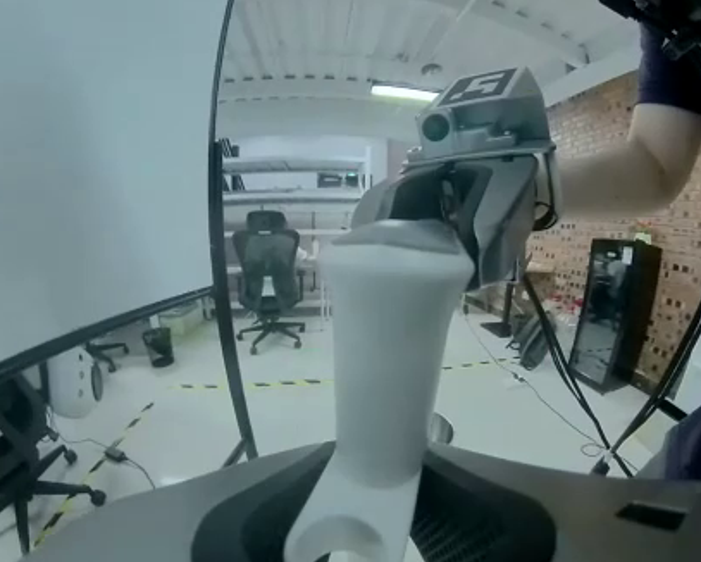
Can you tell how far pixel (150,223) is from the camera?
36.9 cm.
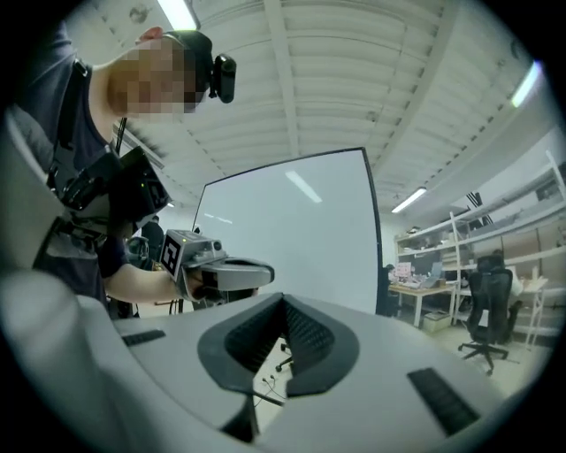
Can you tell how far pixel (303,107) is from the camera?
133.8 cm.
